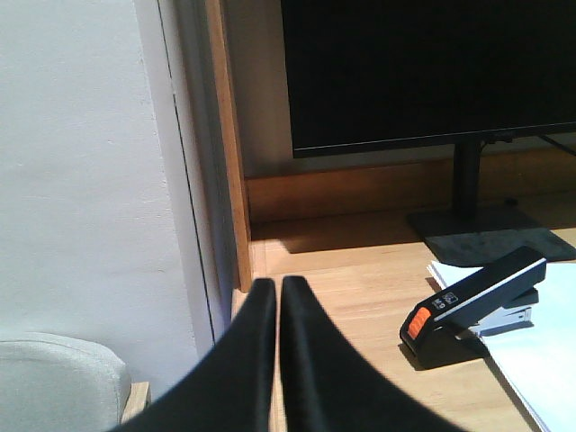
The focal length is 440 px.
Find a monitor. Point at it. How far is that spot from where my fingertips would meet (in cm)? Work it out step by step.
Where the fingertips would meet: pixel (280, 308), depth ~ 12.0 cm
Monitor: pixel (387, 74), depth ~ 52.6 cm
Ahead = object depth - fingertip depth = 52.6 - 12.0 = 40.6 cm
Right of the fingertips ~ 12.7 cm
Down from the fingertips ~ -17.7 cm
Total distance = sqrt(ahead**2 + right**2 + down**2) = sqrt(40.6**2 + 12.7**2 + (-17.7)**2) = 46.1 cm
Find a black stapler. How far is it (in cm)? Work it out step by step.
Position in the image: (490, 301)
Opposite edges: (412, 351), (543, 279)
Size in pixels = sqrt((543 - 412)**2 + (351 - 279)**2) = 149 px
True size ~ 13.9 cm
Distance = focal length * true size / size in pixels = 440 * 13.9 / 149 = 41.0 cm
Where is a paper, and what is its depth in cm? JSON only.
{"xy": [535, 357], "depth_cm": 40.1}
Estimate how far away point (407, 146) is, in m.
0.553
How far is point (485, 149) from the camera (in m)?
0.736
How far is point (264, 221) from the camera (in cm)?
75.3
